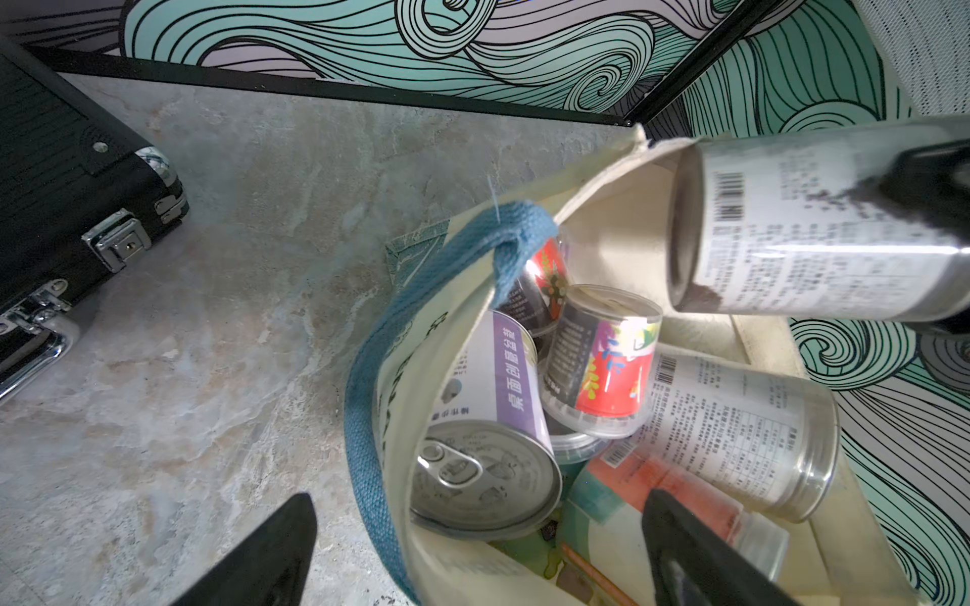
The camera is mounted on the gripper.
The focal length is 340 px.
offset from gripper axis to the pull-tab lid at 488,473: Right: 0.2 in and down: 1.4 in.
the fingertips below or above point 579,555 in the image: Above.
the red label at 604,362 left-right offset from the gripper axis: Right: 2.7 in.
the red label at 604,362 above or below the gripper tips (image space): Above.
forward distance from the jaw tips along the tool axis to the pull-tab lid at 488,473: 1.5 in.
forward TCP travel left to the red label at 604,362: 3.5 in.
